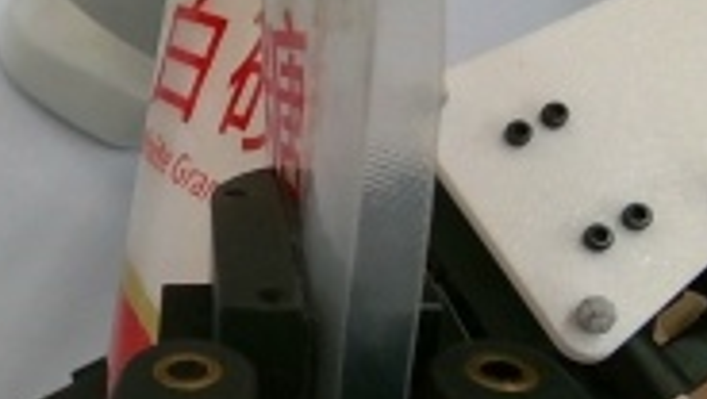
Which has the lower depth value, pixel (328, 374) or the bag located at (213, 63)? The closer one is pixel (328, 374).
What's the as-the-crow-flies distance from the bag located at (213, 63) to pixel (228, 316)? ~6.9 centimetres
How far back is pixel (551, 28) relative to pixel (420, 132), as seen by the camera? My estimate is 7.7 centimetres.
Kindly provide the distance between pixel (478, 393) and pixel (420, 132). approx 2.3 centimetres
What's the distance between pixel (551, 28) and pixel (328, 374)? ~9.1 centimetres
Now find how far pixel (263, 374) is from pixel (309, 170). 2.4 centimetres
